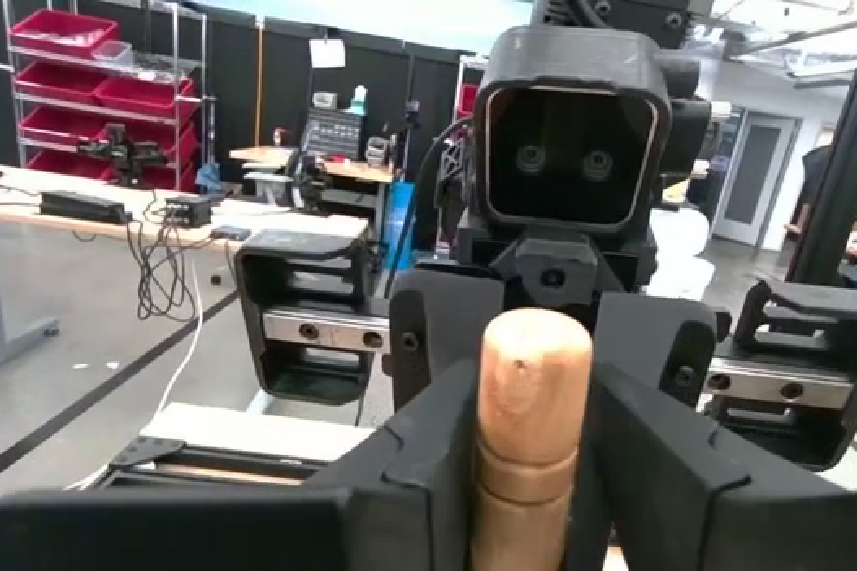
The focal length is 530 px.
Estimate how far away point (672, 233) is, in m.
3.891
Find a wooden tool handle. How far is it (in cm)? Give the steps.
Location: (535, 365)
Endpoints: (478, 444), (576, 454)
Size in the image = √((576 − 478)² + (454 − 444)²) = 99 px
Physical size ≈ 1.5 cm
Depth = focal length × physical size / size in the image = 530 × 1.5 / 99 = 8.0 cm
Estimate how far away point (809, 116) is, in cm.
508.4
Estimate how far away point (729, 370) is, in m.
0.148
